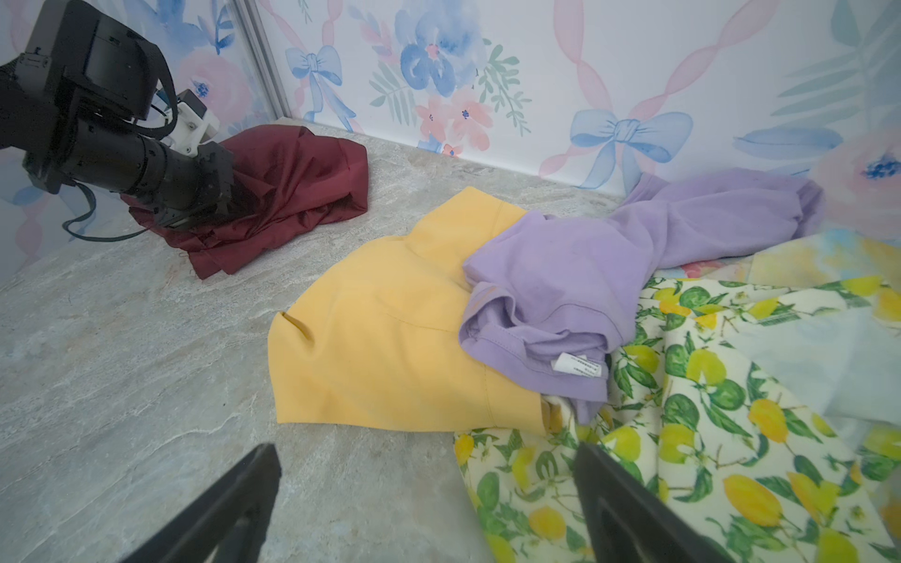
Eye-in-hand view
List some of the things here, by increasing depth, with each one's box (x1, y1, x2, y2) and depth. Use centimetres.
1. lemon print fabric: [454, 277, 901, 563], 17.2 cm
2. yellow cloth: [268, 187, 544, 435], 25.0 cm
3. purple cloth: [459, 169, 824, 424], 25.5 cm

